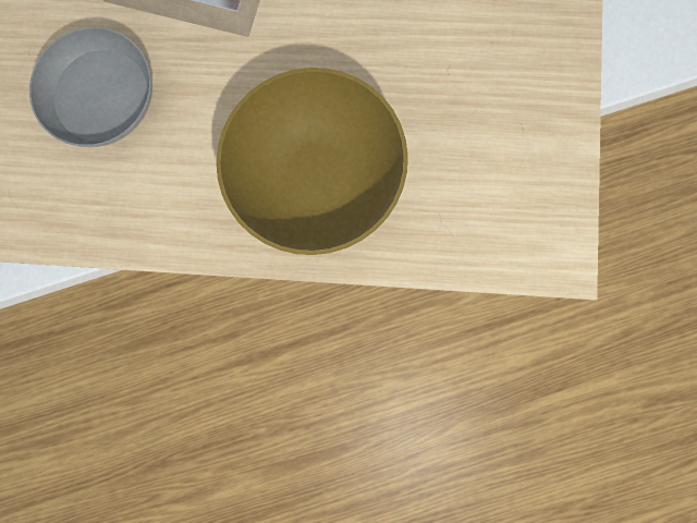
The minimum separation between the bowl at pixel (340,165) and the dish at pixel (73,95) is 72 mm.
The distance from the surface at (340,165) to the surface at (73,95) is 213 mm.
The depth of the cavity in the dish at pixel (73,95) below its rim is 17 mm.
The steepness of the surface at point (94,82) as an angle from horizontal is 0°.
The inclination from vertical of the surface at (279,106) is 32°.
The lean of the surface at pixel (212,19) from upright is 0°.
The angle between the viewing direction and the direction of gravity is 7°.
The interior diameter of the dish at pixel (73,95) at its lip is 89 mm.
